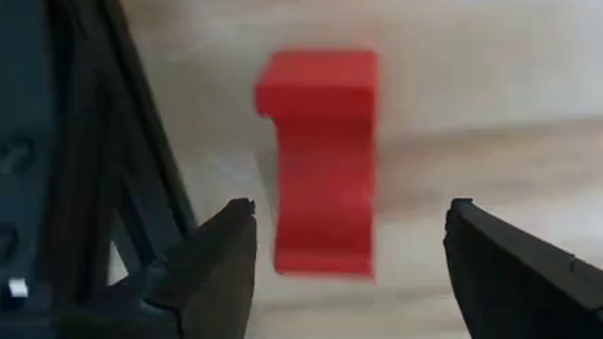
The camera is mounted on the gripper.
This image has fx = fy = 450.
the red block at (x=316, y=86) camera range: 10.7 cm
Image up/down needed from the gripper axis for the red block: up
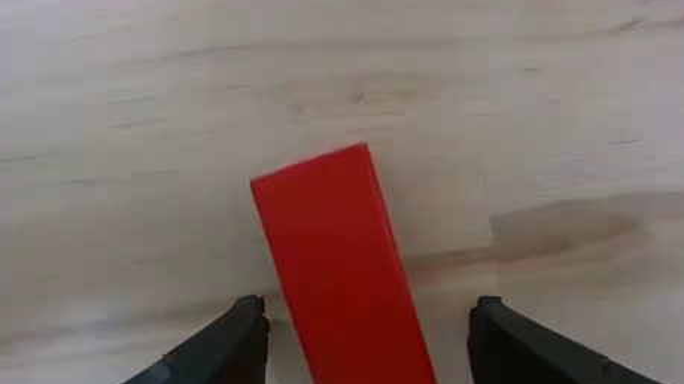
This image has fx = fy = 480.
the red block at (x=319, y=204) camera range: 9.2 cm
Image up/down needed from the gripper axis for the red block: up
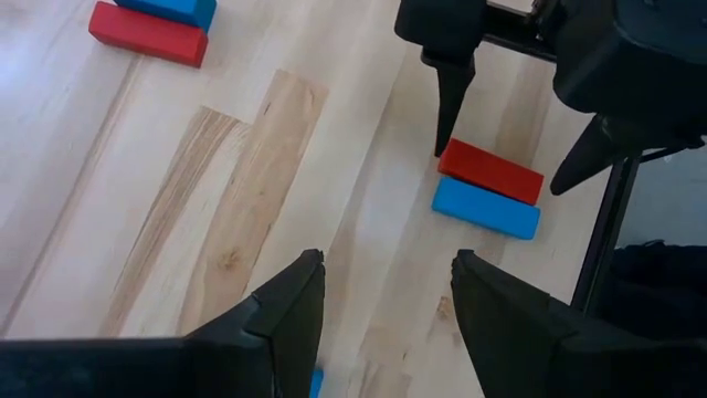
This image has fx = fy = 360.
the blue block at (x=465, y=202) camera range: 25.8 cm
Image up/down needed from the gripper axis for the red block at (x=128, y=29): up
